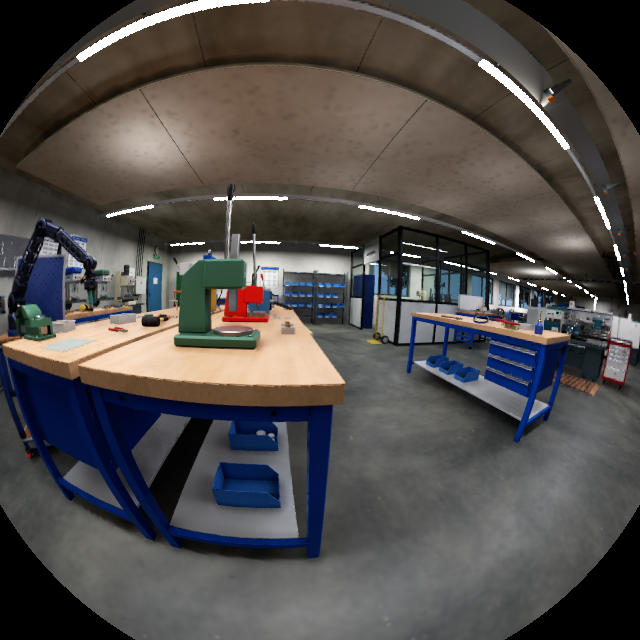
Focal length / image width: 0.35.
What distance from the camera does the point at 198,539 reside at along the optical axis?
0.457 meters

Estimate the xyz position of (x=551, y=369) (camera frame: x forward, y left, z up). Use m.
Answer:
(1.174, -2.065, -0.441)

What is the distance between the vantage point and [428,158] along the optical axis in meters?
1.944

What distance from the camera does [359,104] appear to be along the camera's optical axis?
127.6cm

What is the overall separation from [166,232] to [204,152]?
16.317 ft

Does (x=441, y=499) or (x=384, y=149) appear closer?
(x=441, y=499)

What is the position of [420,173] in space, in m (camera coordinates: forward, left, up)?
(2.329, -1.351, 1.969)

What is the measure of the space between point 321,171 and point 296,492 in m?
3.423

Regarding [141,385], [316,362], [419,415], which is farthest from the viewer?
[419,415]

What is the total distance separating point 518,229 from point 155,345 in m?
5.839

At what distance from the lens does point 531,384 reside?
1.105 metres

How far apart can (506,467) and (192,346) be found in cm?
194.7

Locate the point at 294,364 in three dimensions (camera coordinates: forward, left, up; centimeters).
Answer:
(55.7, 6.5, -11.3)

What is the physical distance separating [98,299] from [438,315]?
19.221ft

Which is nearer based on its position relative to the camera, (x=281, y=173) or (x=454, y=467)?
(x=454, y=467)

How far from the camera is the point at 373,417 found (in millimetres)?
1830

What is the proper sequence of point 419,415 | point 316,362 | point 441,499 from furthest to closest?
point 419,415
point 441,499
point 316,362

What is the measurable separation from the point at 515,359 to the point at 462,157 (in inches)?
88.55

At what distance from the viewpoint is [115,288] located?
12.305ft

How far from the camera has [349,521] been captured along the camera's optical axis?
76.6 cm

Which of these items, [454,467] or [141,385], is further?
[454,467]

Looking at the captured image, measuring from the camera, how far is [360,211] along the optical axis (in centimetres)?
450.1

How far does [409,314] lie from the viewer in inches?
186.51
